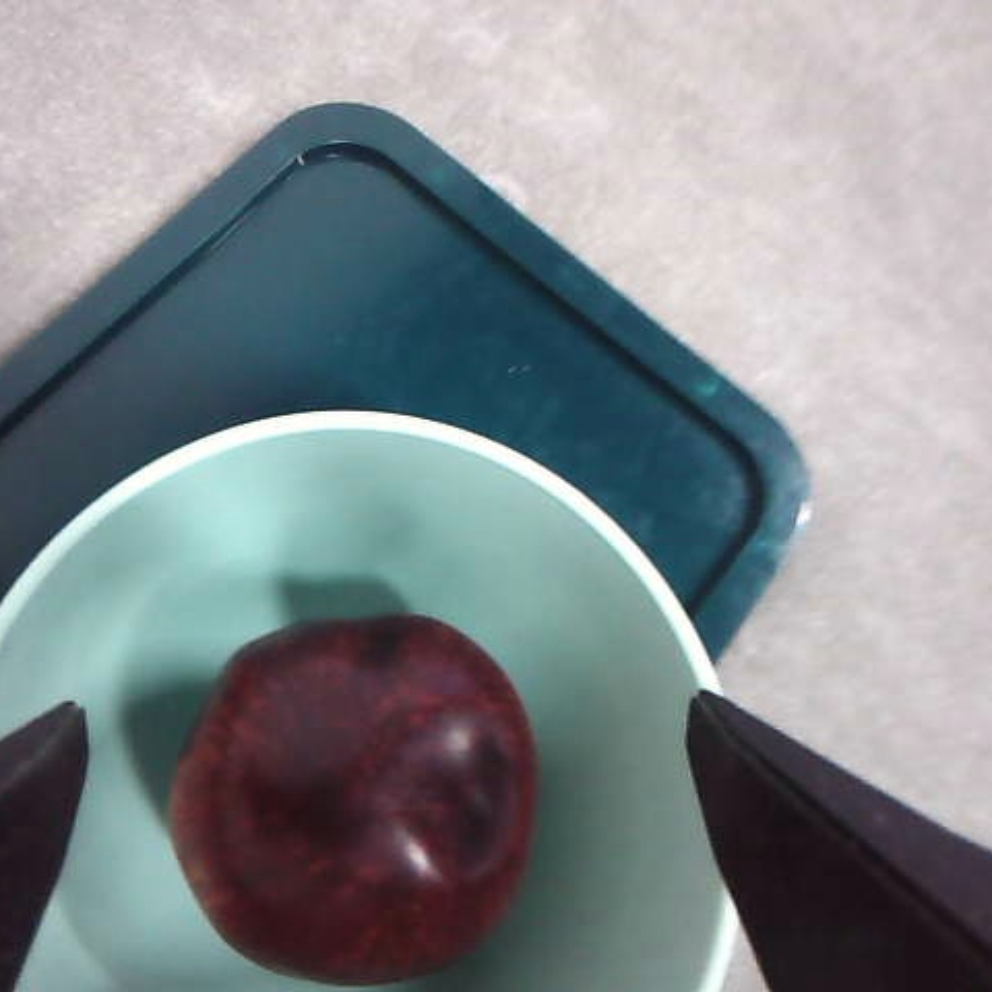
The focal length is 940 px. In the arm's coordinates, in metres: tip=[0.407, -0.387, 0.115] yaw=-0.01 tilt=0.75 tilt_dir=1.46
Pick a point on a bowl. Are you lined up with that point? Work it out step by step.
Bowl: pixel (335, 499)
Going straight down, the gripper lands at: (387, 742)
Offset right in the picture ≈ -0.008 m
Offset up in the picture ≈ 0.049 m
Picture right, in the arm's axes = (cos(yaw), sin(yaw)) = (cos(-0.01), sin(-0.01)) = (1.000, -0.010)
Picture up, in the arm's axes = (-sin(yaw), cos(yaw)) = (0.010, 1.000)
Move = offset right × picture right + offset up × picture up = -0.008 × (1.000, -0.010) + 0.049 × (0.010, 1.000) = (-0.008, 0.049) m
Target = tip + move = (0.407, -0.387) + (-0.008, 0.049) = (0.399, -0.338) m
Length of the move = √((-0.008)² + 0.049²) = 0.050 m
Lined up (within 0.02 m)? 0.050 ≥ 0.02, so no
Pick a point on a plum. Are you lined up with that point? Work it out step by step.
Plum: pixel (356, 798)
Going straight down, the gripper lands at: (387, 742)
Offset right in the picture ≈ -0.005 m
Offset up in the picture ≈ -0.008 m
Picture right, in the arm's axes = (cos(yaw), sin(yaw)) = (cos(-0.01), sin(-0.01)) = (1.000, -0.010)
Picture up, in the arm's axes = (-sin(yaw), cos(yaw)) = (0.010, 1.000)
Move = offset right × picture right + offset up × picture up = -0.005 × (1.000, -0.010) + (-0.008) × (0.010, 1.000) = (-0.005, -0.008) m
Target = tip + move = (0.407, -0.387) + (-0.005, -0.008) = (0.402, -0.395) m
Length of the move = √((-0.005)² + (-0.008)²) = 0.009 m
Lined up (within 0.02 m)? 0.009 < 0.02, so yes
